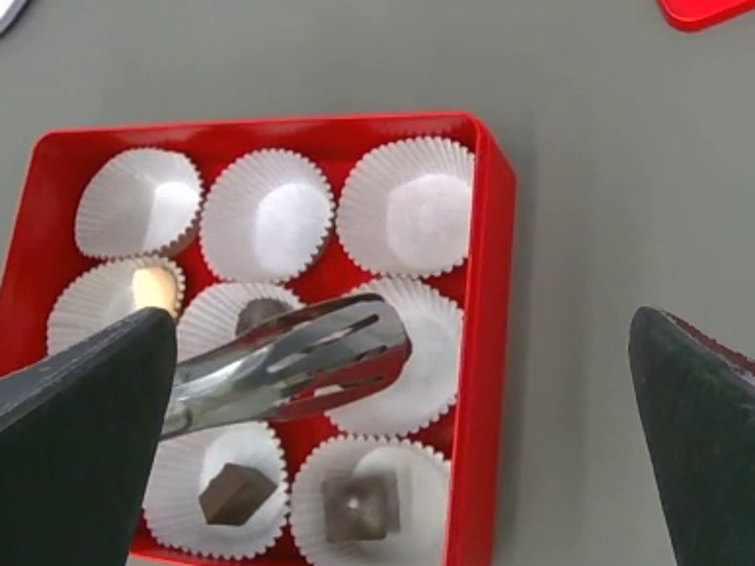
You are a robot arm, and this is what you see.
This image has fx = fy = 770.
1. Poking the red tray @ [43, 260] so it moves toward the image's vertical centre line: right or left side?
left
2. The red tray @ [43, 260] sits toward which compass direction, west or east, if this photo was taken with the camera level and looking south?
east
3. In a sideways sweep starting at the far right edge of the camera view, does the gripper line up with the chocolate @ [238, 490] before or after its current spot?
after
